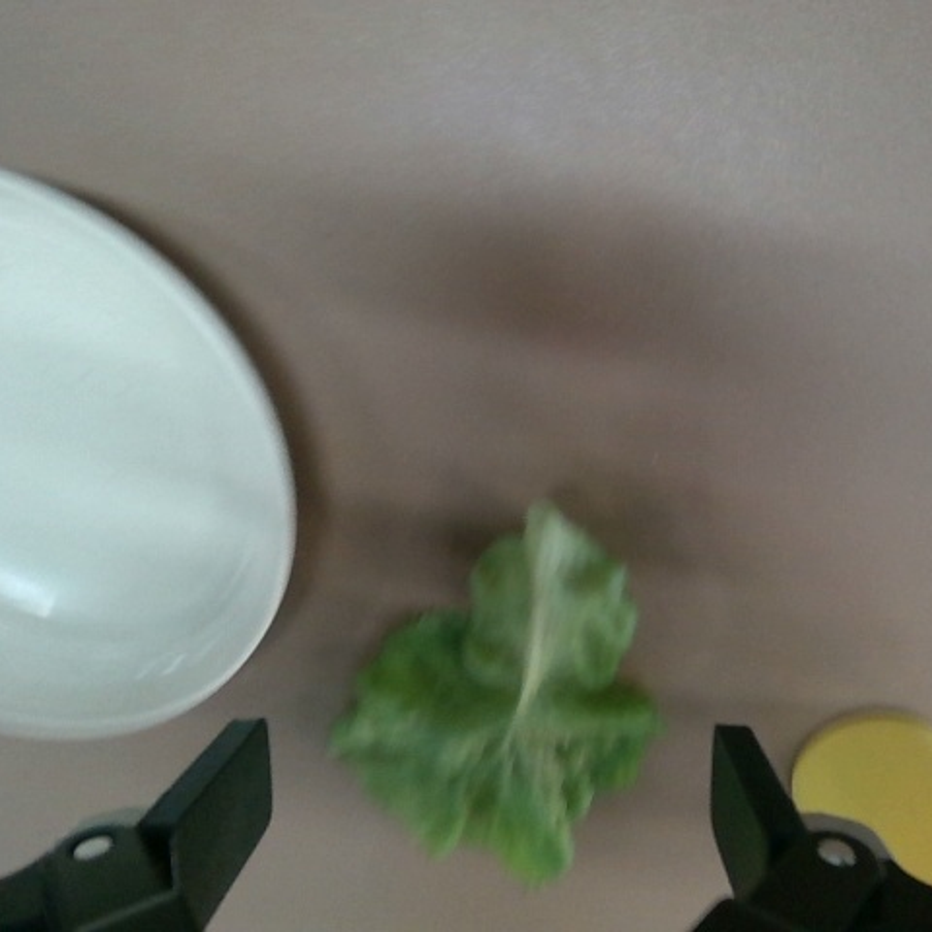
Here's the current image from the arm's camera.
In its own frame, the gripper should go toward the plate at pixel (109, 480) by 0.14 m to the left and 0.04 m up.
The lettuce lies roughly 0.12 m from the fingertips.
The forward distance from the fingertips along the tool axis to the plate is 0.11 m.
